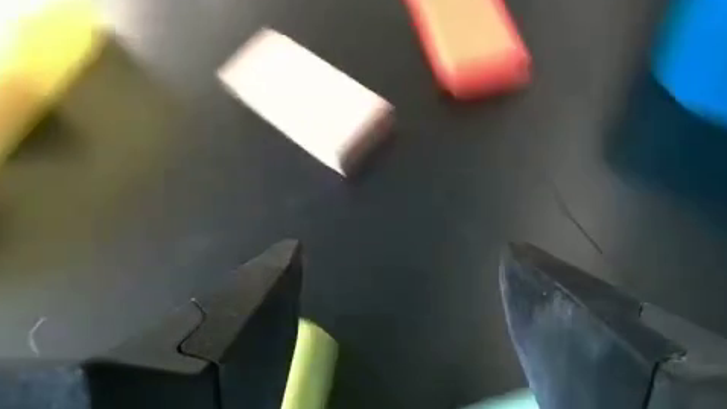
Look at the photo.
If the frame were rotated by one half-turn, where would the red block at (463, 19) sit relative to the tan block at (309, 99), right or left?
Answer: left
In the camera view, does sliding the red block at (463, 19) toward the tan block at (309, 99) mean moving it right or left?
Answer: left
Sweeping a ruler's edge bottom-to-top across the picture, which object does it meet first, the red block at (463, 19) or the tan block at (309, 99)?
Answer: the tan block
